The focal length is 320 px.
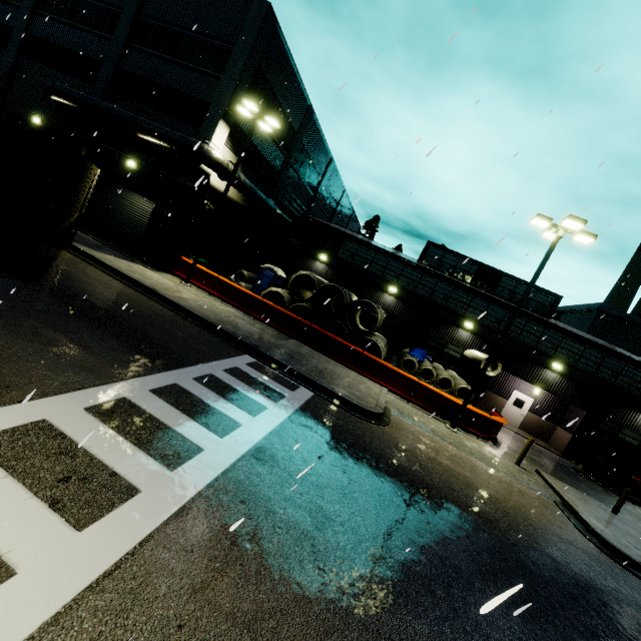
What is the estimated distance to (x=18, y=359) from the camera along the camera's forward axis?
18.4 feet

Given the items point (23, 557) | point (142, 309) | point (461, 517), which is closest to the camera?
point (23, 557)

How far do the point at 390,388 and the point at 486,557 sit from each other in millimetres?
9312

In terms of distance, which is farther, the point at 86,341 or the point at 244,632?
the point at 86,341

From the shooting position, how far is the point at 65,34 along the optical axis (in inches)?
784

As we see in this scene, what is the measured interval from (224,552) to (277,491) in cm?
157

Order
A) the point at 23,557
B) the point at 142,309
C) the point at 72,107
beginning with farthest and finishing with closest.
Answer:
the point at 72,107 > the point at 142,309 > the point at 23,557

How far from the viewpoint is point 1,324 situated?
6371 mm

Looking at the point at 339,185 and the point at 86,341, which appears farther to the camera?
the point at 339,185

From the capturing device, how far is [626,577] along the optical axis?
8.59 m

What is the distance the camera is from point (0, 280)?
26.7ft

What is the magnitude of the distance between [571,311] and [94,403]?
5554 centimetres

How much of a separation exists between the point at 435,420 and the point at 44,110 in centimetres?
2951

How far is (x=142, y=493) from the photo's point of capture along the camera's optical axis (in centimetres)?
421

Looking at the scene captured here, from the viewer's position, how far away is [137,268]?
15477mm

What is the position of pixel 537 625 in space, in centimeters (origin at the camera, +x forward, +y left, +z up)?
(527, -357, -502)

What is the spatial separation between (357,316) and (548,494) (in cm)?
1375

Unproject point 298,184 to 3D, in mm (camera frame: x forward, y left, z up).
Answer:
(28719, 1930, 12161)

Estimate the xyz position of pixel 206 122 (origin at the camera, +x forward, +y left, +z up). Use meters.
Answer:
(17.30, 6.13, 10.68)

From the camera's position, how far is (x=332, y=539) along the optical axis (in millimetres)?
4984

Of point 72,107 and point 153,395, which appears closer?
point 153,395

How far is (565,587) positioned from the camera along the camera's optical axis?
266 inches

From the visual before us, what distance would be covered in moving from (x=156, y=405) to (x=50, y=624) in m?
3.78
